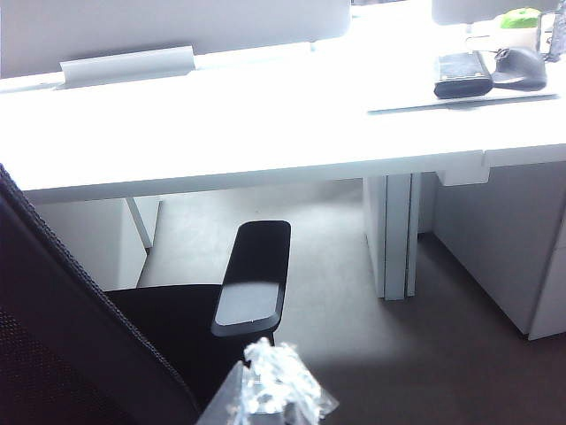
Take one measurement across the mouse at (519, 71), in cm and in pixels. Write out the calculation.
Real size ≈ 6.9 cm
Edges: (519, 47), (519, 89)
Size in pixels = 89 − 47 = 42 px
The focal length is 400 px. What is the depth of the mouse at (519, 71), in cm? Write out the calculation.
Distance = focal length × real size / size in pixels = 400 × 6.9 / 42 = 65.7 cm
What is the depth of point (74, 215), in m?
1.15
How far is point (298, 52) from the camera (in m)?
1.10
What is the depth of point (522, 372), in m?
1.05
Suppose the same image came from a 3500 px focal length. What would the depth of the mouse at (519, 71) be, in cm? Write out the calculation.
Distance = focal length × real size / size in pixels = 3500 × 6.9 / 42 = 575.0 cm
